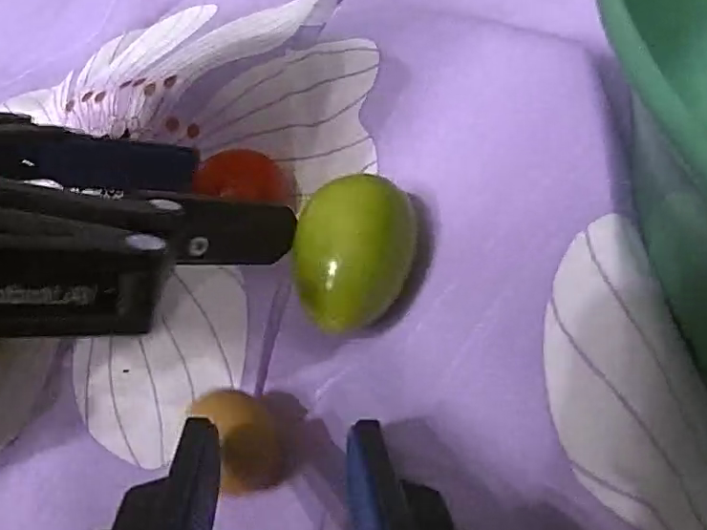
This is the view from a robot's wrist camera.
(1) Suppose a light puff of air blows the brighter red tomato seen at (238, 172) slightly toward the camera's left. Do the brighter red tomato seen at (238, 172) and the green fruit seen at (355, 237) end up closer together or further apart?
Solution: Further apart
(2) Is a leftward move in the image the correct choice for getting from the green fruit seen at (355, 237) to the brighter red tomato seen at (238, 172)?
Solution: Yes
